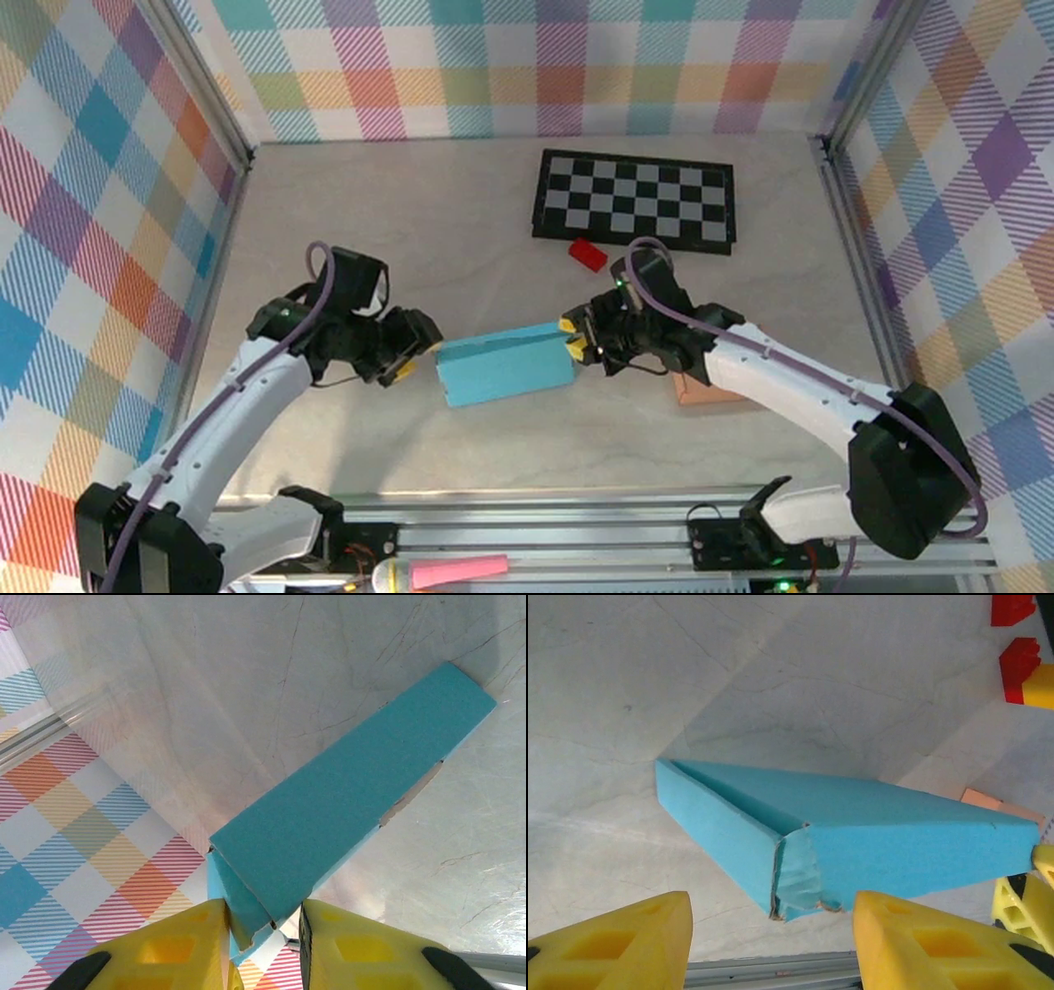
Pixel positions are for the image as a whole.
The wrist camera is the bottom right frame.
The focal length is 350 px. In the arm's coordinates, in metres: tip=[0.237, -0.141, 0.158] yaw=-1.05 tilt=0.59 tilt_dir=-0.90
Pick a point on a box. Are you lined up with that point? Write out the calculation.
Box: pixel (881, 834)
Where the gripper would land: (636, 764)
Offset right in the image ~ 0.053 m
Offset up in the image ~ 0.002 m
Image right, in the arm's axes = (cos(yaw), sin(yaw)) = (cos(-1.05), sin(-1.05)) = (0.498, -0.867)
Image up, in the arm's axes = (-sin(yaw), cos(yaw)) = (0.867, 0.498)
Move = offset right * image right + offset up * image up = 0.053 * (0.498, -0.867) + 0.002 * (0.867, 0.498) = (0.028, -0.045) m
Goal = tip + move = (0.237, -0.141) + (0.028, -0.045) = (0.265, -0.186) m
Length of the move = sqrt(0.028**2 + (-0.045)**2) = 0.053 m
Lined up (within 0.02 m)? 0.053 >= 0.02, so no
